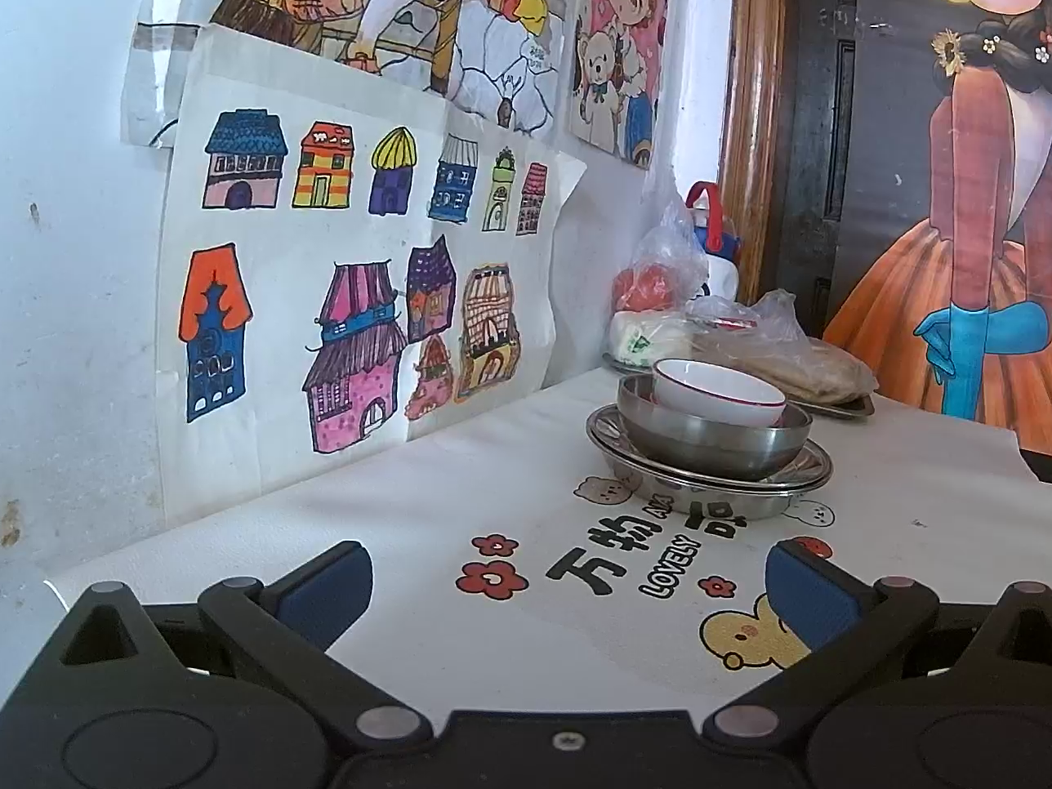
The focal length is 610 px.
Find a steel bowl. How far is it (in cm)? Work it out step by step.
Location: (686, 443)
Edge pixels: (619, 413), (800, 450)
Size in pixels = √((800 − 619)² + (450 − 413)²) = 185 px
Physical size ≈ 11.4 cm
Distance = focal length × physical size ÷ size in pixels = 610 × 11.4 ÷ 185 = 37.6 cm
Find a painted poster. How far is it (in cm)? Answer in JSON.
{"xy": [991, 265], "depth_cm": 85.0}
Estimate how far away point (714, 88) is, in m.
0.776
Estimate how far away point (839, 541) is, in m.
0.344
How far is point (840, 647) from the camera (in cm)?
7.4
